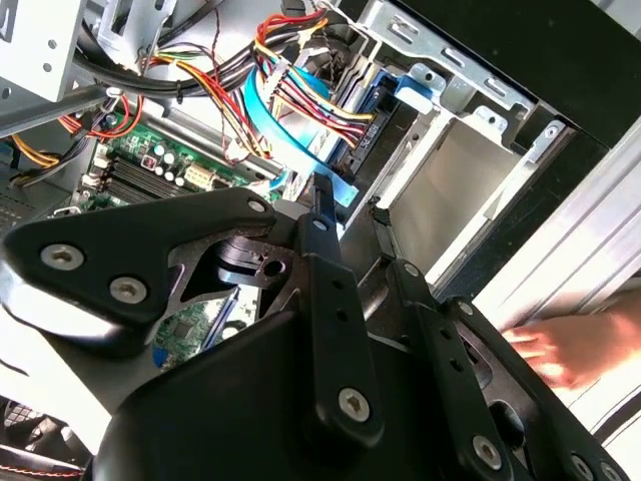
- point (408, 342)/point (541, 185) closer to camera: point (408, 342)
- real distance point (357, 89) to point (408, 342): 13 centimetres
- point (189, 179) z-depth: 33 centimetres
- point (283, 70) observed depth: 16 centimetres
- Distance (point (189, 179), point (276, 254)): 25 centimetres
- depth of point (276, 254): 11 centimetres
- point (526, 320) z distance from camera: 44 centimetres
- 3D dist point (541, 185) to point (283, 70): 13 centimetres
